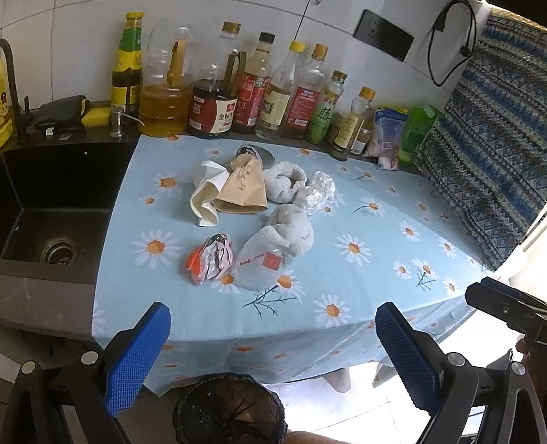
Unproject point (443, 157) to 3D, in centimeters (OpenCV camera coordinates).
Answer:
(56.3, -22.1, 69.6)

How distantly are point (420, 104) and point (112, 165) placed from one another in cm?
87.9

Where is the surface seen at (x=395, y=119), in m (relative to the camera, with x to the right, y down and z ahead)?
(0.350, -0.300, 0.640)

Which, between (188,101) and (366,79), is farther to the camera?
(366,79)

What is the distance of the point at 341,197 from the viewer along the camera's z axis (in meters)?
0.507

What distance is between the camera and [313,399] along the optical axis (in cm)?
95.8

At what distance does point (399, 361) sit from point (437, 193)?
2.689 feet

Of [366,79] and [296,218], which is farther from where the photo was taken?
[366,79]

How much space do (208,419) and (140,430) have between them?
1.615 feet

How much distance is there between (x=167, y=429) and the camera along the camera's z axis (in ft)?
2.268

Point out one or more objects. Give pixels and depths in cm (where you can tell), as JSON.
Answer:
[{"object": "black faucet", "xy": [12, 80]}, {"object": "light blue daisy-print cloth", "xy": [356, 272], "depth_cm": 37.8}, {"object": "brown paper bag", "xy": [242, 189], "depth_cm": 36.8}, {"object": "crushed white paper cup", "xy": [205, 193], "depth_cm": 32.1}, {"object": "patterned blue textile", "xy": [522, 132]}, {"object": "black sink", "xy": [50, 205]}]

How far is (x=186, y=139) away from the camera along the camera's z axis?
0.508 meters

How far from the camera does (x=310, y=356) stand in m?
0.416

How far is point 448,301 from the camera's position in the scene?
1.324 ft

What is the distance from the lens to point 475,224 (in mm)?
583

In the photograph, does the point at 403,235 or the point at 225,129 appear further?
the point at 225,129

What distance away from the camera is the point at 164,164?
431mm

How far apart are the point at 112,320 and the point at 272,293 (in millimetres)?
198
